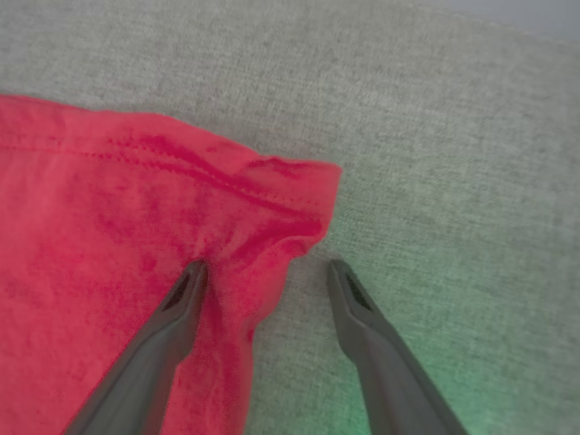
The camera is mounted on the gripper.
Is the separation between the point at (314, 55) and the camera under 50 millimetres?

No.

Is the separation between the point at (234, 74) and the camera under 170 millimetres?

Yes.

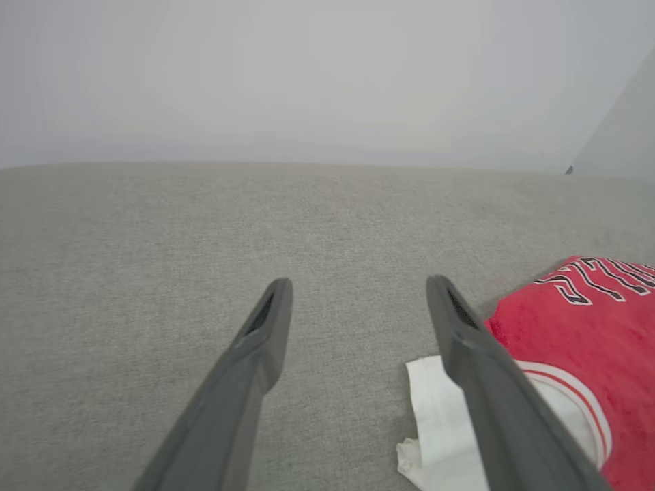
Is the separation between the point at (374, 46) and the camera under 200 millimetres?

No.

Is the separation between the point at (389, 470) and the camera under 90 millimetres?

No.

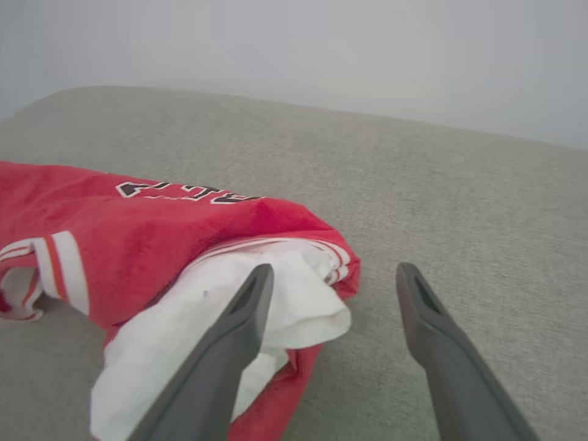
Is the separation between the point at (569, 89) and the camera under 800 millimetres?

Yes.

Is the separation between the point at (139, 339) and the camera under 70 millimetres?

No.

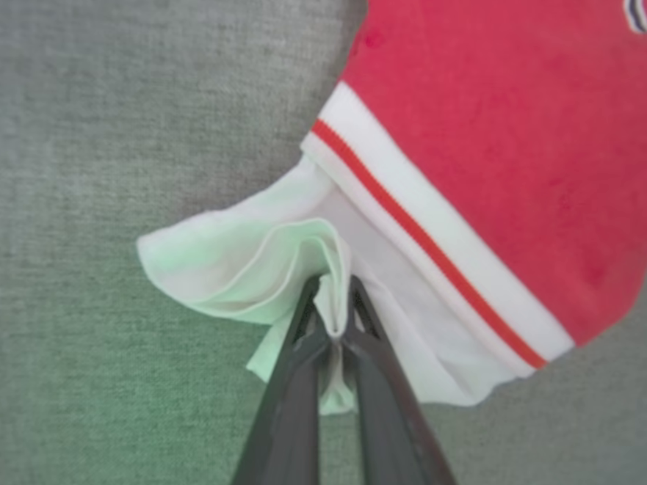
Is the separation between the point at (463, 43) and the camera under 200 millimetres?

Yes.

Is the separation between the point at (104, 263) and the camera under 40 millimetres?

No.

